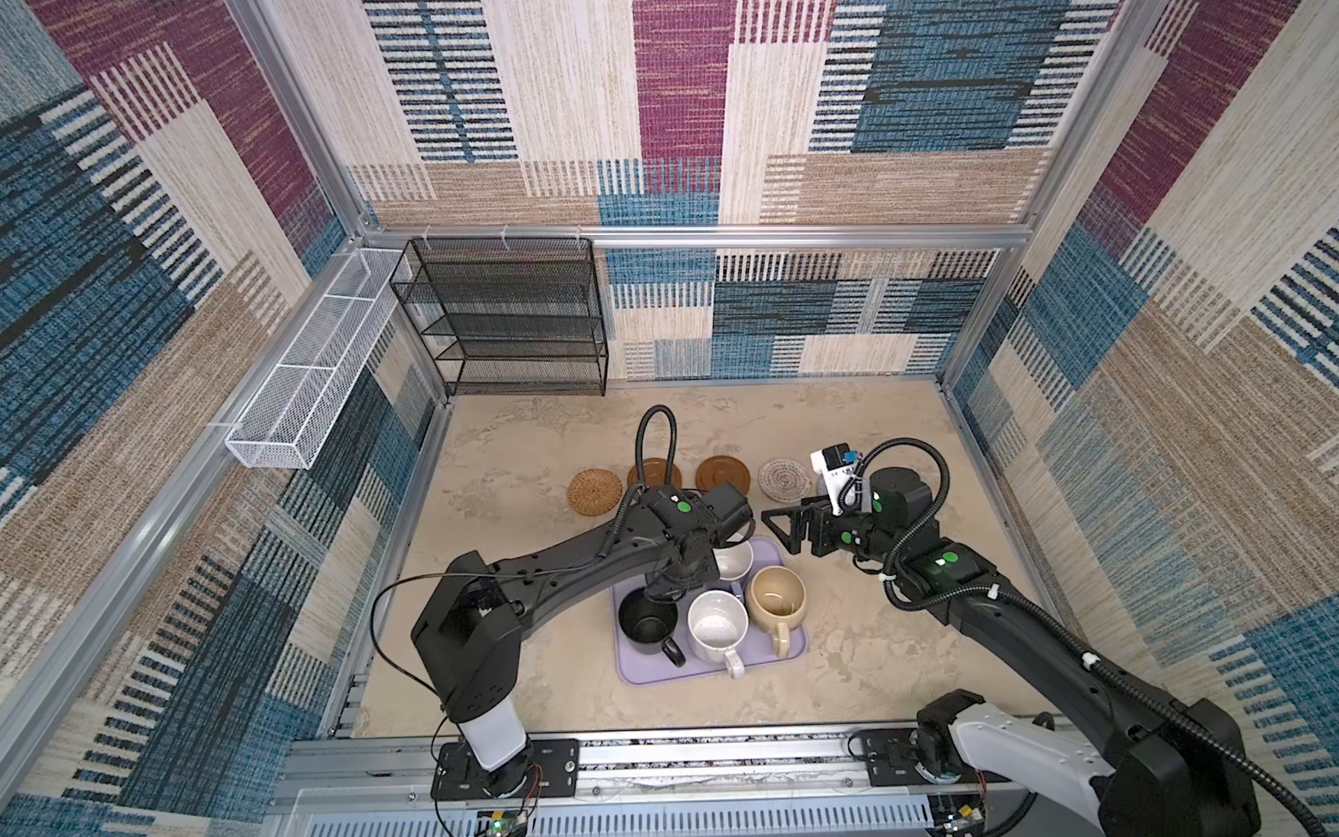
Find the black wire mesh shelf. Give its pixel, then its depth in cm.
(492, 312), 111.1 cm
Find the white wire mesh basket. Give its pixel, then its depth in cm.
(298, 401), 73.8 cm
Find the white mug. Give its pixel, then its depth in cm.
(717, 621), 86.6 cm
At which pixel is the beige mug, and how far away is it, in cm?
(776, 595), 89.3 cm
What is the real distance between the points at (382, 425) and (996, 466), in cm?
124.3
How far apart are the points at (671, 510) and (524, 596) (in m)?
0.185
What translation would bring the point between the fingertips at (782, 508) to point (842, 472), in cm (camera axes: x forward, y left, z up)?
-9.2, -6.2, 6.2
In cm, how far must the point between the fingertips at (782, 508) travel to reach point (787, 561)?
18.2
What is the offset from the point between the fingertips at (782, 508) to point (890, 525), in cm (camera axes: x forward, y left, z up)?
-17.0, -9.4, 0.4
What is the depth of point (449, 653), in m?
0.464
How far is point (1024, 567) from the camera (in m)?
0.990
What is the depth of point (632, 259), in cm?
102.0
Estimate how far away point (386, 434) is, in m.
1.041
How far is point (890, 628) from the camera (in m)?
0.875
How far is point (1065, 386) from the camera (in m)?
0.897
